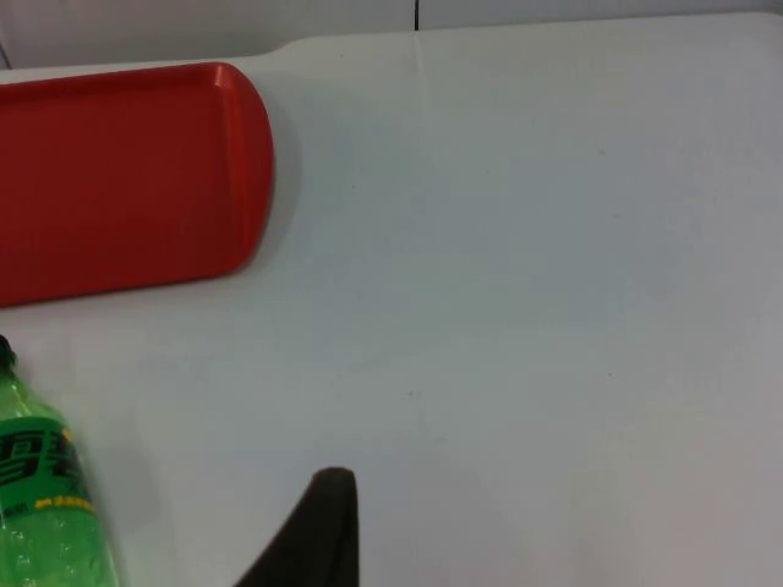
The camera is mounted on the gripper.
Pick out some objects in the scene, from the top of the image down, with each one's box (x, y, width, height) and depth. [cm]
1. red tray: [0, 64, 273, 242]; 59.7 cm
2. green plastic bottle: [0, 336, 117, 251]; 35.7 cm

